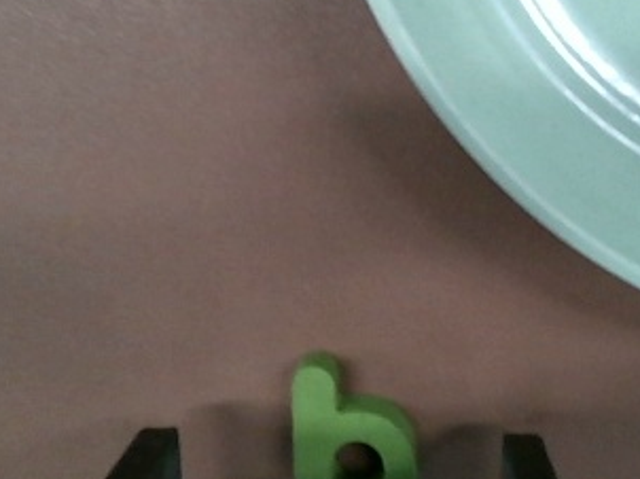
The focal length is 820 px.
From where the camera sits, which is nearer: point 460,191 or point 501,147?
point 501,147

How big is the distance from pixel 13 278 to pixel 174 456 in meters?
0.049

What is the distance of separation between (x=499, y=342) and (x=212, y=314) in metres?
0.057

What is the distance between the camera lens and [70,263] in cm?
16.9

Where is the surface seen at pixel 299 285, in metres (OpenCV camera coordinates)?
(-0.004, 0.009, 0.163)

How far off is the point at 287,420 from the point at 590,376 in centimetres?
6.1

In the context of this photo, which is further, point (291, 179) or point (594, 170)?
point (291, 179)

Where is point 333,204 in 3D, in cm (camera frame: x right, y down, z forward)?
(0.3, -0.7, 15.8)

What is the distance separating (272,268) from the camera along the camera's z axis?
16.3 centimetres

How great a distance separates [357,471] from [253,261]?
4.9 cm

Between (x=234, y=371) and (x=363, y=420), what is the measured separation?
28 millimetres

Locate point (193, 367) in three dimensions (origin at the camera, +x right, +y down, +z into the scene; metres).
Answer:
(-0.025, 0.025, 0.170)

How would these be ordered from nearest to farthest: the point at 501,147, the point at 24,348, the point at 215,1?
the point at 501,147
the point at 215,1
the point at 24,348

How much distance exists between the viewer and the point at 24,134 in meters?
0.164

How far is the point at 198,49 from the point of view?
154mm

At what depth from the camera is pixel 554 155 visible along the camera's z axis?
0.129 metres

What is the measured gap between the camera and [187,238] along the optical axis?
0.538ft

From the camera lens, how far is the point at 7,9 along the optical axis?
158 mm

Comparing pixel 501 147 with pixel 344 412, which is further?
pixel 344 412

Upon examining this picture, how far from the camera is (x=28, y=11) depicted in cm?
15.8

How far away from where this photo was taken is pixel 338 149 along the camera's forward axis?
0.508 ft

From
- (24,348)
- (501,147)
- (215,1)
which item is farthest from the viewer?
(24,348)
